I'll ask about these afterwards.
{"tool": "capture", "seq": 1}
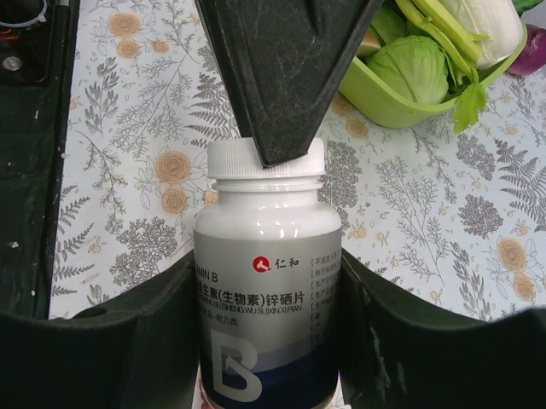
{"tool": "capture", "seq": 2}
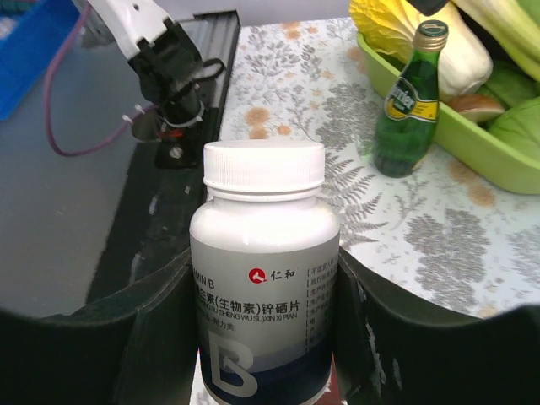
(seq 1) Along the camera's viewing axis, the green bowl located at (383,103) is 388 mm out.
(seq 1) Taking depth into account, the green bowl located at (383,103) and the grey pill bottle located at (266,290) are 352 mm apart.
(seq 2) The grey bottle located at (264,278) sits 92 mm from the camera.
